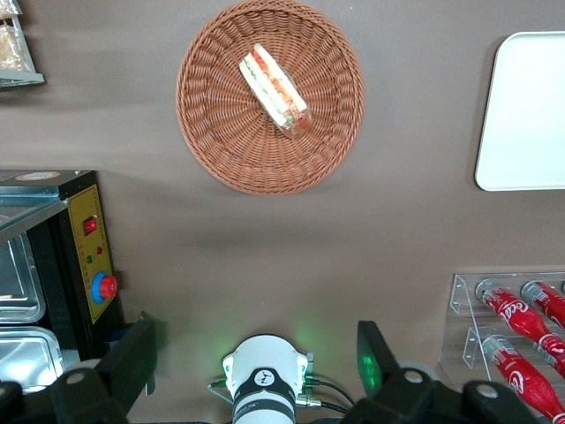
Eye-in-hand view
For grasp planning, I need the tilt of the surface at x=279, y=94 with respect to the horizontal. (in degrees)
44°

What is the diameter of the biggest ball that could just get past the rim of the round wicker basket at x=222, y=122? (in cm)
27.4 cm

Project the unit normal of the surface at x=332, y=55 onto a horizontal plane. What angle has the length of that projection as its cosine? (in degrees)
28°

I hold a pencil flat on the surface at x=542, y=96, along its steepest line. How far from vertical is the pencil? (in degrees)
90°

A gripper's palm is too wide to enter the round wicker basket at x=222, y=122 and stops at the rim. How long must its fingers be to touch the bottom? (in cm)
4.7 cm

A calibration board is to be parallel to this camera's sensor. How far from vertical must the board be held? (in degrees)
70°

